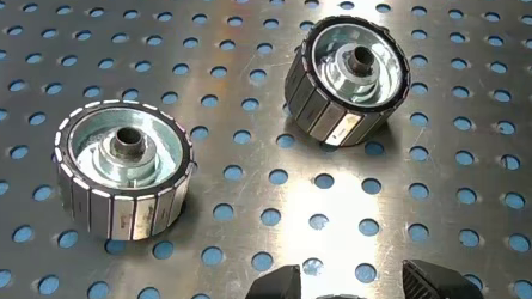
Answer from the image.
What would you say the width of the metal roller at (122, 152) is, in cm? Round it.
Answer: approx. 4 cm
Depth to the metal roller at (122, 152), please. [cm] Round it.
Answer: approx. 13 cm
